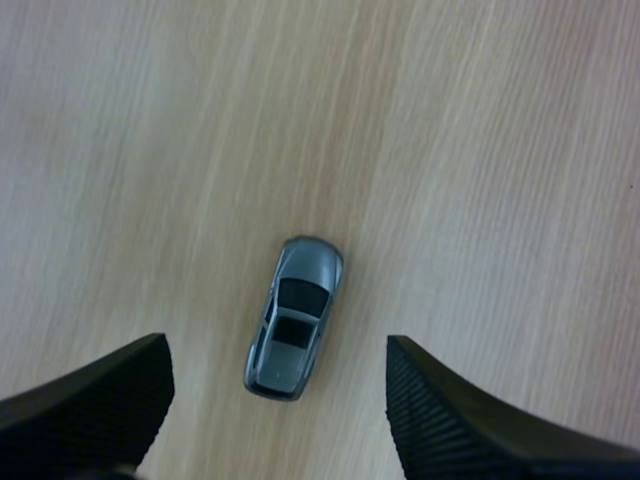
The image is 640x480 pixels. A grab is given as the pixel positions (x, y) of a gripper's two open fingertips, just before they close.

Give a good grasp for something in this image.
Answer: [[239, 295], [348, 330]]

